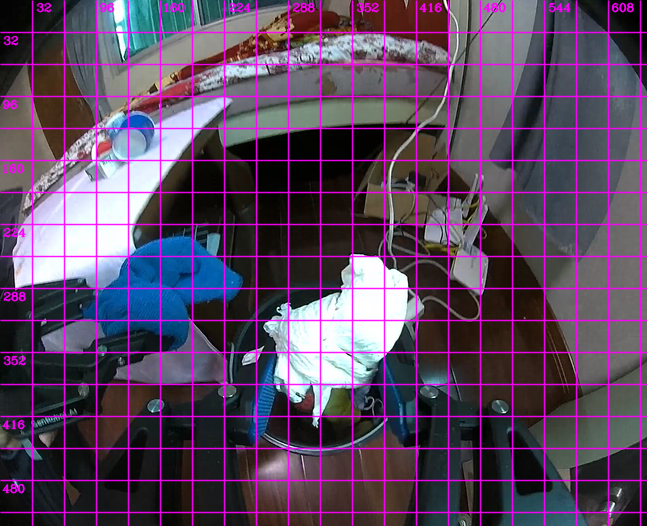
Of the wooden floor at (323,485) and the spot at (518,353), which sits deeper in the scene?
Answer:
the spot at (518,353)
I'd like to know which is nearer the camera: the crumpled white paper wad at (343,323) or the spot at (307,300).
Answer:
the crumpled white paper wad at (343,323)
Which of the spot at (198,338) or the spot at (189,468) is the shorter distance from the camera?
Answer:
the spot at (198,338)
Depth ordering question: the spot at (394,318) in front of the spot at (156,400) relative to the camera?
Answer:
no
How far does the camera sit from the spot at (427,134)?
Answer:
approximately 74.4cm
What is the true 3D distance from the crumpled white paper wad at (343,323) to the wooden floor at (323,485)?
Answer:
approximately 49.8cm
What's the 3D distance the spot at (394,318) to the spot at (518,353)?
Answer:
approximately 64.6cm
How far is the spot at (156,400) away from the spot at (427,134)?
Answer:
approximately 98.7cm
